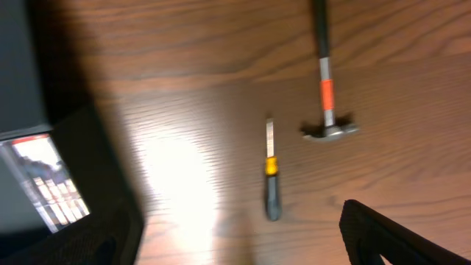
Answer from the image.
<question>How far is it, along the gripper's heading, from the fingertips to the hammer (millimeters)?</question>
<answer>185 mm</answer>
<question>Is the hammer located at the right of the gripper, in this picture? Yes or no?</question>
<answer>yes</answer>
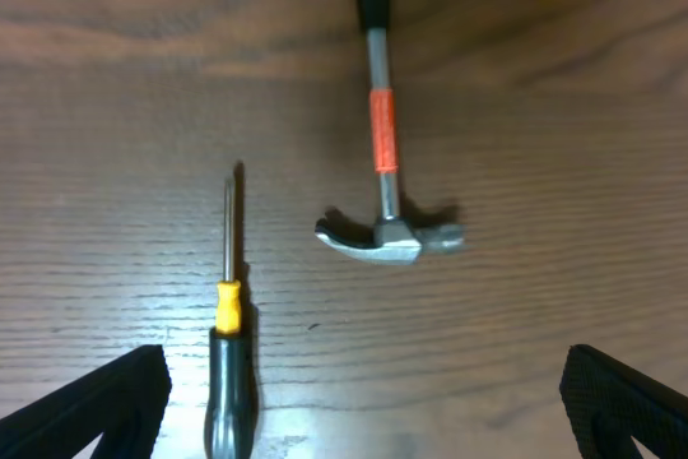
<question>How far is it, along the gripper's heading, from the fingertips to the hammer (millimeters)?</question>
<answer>94 mm</answer>
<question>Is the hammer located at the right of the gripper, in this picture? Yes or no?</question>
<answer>yes</answer>
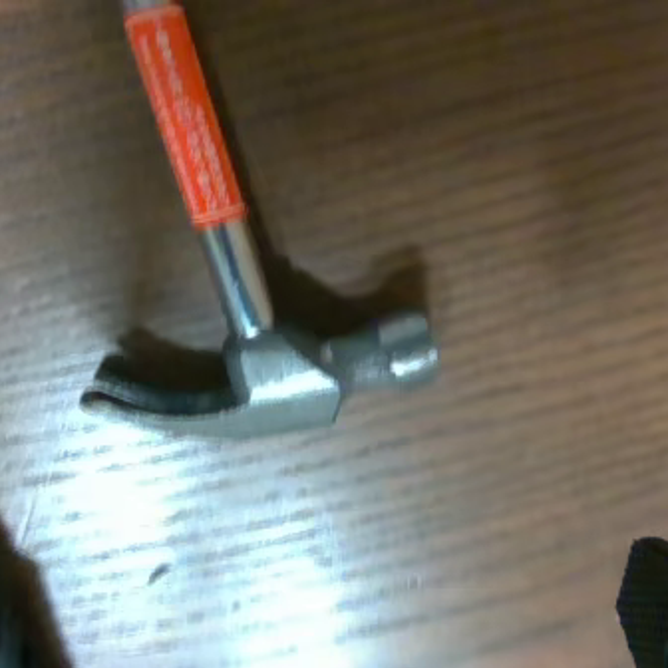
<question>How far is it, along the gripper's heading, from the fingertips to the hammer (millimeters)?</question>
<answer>35 mm</answer>
